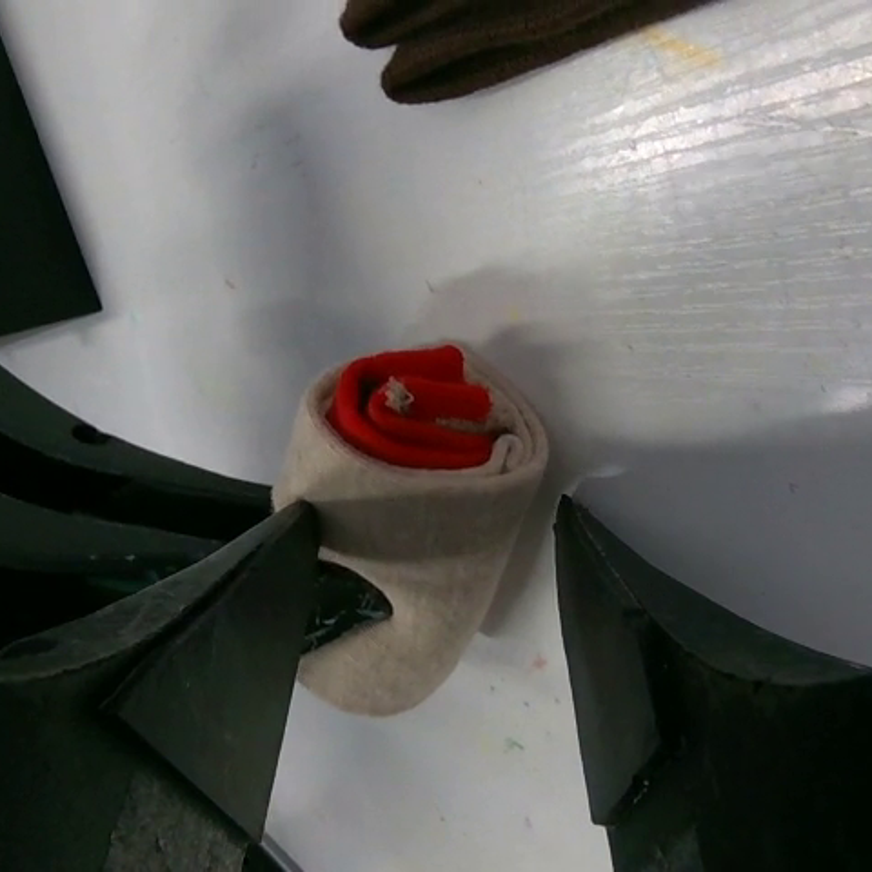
* **measured fingertip distance to the red fabric at 398,400:** 3.2 centimetres.
* **the beige sock at 431,535 vs the brown sock at 458,46 gripper proximity:** The beige sock.
